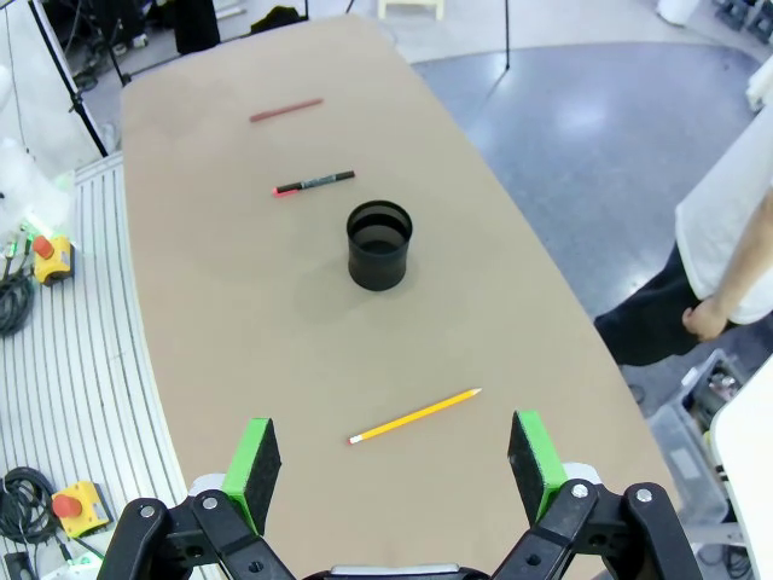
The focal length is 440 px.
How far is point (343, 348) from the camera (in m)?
0.57
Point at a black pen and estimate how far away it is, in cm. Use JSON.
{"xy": [285, 190], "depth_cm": 66.4}
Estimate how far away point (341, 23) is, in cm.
89.4
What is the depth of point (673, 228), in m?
1.89
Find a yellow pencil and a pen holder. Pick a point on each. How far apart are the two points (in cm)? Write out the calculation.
Yellow pencil: pixel (471, 393), depth ≈ 54.5 cm
Pen holder: pixel (379, 228), depth ≈ 59.8 cm
Gap across the image ≈ 24.7 cm
Depth gap = 59.8 − 54.5 = 5.3 cm
Total distance = √(gap across the image² + depth gap²) = √(24.7² + 5.3²) = 25.3 cm
